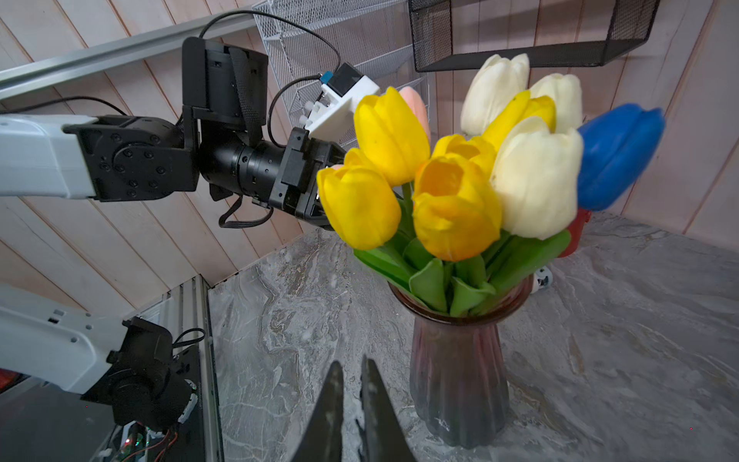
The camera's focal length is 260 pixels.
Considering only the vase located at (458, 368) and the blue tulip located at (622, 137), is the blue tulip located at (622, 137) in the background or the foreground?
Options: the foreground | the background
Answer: the foreground
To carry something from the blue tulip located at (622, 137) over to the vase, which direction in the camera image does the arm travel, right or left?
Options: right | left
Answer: left
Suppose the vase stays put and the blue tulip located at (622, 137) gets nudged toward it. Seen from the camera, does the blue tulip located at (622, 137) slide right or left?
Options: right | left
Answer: left
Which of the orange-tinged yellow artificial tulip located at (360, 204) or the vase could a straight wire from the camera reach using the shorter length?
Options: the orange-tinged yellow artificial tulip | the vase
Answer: the orange-tinged yellow artificial tulip
